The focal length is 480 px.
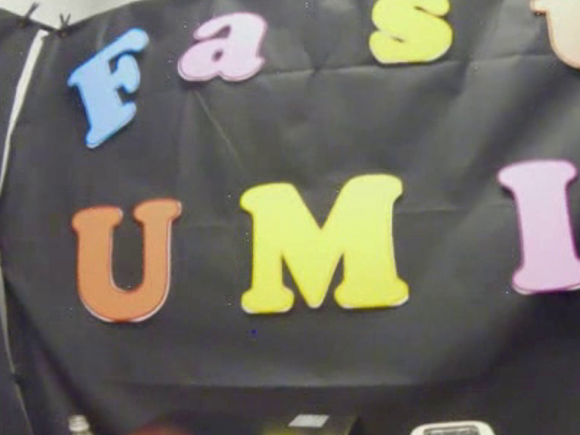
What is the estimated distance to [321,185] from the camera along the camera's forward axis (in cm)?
96.1

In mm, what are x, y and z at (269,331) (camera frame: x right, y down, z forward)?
(-50, 264, 948)

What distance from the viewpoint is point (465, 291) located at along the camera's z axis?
2.707 feet

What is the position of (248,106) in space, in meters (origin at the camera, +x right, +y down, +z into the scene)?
(-0.109, -0.284, 1.036)

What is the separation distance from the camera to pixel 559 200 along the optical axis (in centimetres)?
79.1

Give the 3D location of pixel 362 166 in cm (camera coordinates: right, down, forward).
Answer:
(14.4, -11.8, 94.7)

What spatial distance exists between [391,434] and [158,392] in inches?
21.23

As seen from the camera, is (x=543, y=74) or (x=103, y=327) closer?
(x=543, y=74)

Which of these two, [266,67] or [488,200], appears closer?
[488,200]

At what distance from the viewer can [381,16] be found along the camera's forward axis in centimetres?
99.5

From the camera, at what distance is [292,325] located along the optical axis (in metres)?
0.94

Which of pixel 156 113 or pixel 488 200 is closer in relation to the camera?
pixel 488 200

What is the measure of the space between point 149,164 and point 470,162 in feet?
2.34

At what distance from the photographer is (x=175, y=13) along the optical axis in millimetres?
1103

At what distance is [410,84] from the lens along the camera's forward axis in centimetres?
93.6

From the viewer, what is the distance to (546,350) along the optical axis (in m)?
0.75

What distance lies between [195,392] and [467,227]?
71.0cm

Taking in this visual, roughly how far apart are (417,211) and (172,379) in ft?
2.23

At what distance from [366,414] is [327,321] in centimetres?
22.8

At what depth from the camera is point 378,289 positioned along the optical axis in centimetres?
88.9

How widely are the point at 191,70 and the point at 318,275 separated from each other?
63.9 centimetres
